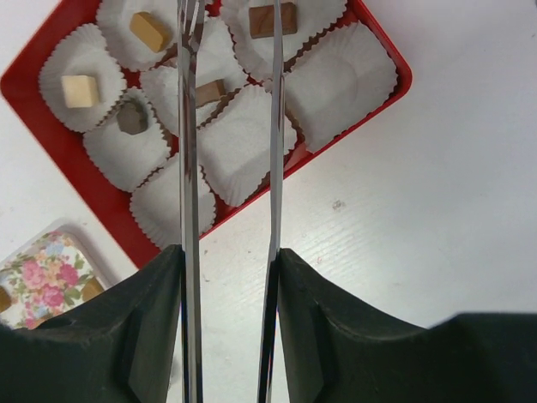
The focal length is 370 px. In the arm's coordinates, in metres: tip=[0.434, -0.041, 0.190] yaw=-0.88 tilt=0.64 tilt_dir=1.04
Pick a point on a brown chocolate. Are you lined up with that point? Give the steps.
Brown chocolate: pixel (209, 93)
Going straight down, the gripper lands at: (283, 173)
Offset right in the image ≈ -0.059 m
Offset up in the image ≈ 0.063 m
Image right, in the arm's axes = (cos(yaw), sin(yaw)) = (cos(-0.88), sin(-0.88)) = (0.637, -0.771)
Image up, in the arm's axes = (-sin(yaw), cos(yaw)) = (0.771, 0.637)
Move = offset right · image right + offset up · image up = -0.059 · (0.637, -0.771) + 0.063 · (0.771, 0.637) = (0.011, 0.086) m
Goal = tip + move = (0.434, -0.041) + (0.011, 0.086) = (0.445, 0.045) m
Length of the move = √(0.011² + 0.086²) = 0.087 m
Lined up (within 0.02 m)? 0.087 ≥ 0.02, so no
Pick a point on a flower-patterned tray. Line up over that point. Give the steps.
Flower-patterned tray: pixel (50, 280)
Going straight down, the gripper lands at: (283, 173)
Offset right in the image ≈ -0.257 m
Offset up in the image ≈ -0.135 m
Image right, in the arm's axes = (cos(yaw), sin(yaw)) = (cos(-0.88), sin(-0.88)) = (0.637, -0.771)
Image up, in the arm's axes = (-sin(yaw), cos(yaw)) = (0.771, 0.637)
Move = offset right · image right + offset up · image up = -0.257 · (0.637, -0.771) + (-0.135) · (0.771, 0.637) = (-0.268, 0.112) m
Goal = tip + move = (0.434, -0.041) + (-0.268, 0.112) = (0.166, 0.071) m
Length of the move = √((-0.268)² + 0.112²) = 0.290 m
Lined up before the move (within 0.02 m)? 0.290 ≥ 0.02, so no
